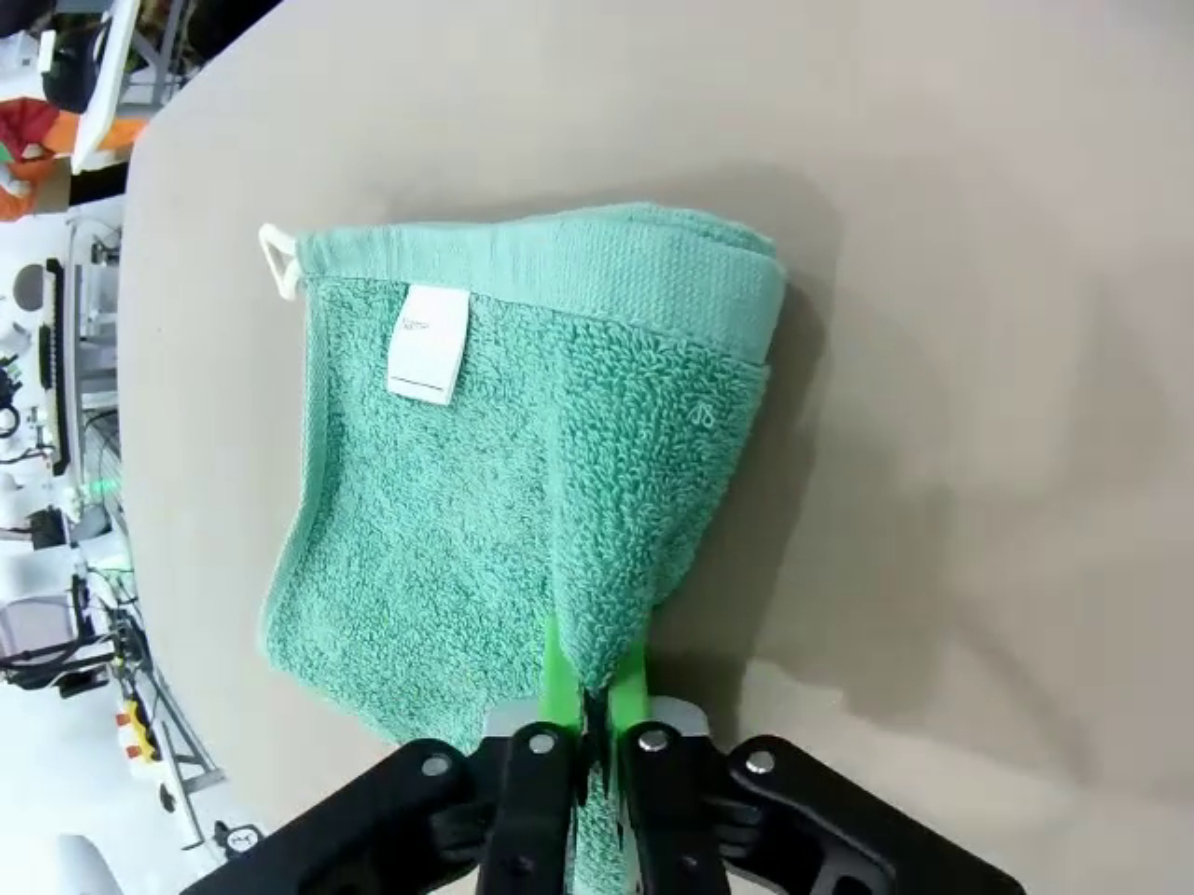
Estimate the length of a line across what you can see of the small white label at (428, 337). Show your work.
Physical size ≈ 2.9 cm
Edges: (415, 397), (439, 288)
Size in pixels = sqrt((439 - 415)^2 + (397 - 288)^2) = 112 px
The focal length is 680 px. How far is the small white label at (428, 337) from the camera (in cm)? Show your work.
Depth = focal length * physical size / size in pixels = 680 * 2.9 / 112 = 17.6 cm
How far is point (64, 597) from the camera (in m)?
1.717
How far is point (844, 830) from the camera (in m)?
0.079
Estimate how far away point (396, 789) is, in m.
0.088
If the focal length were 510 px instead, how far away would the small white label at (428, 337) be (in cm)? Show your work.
Depth = focal length * physical size / size in pixels = 510 * 2.9 / 112 = 13.2 cm
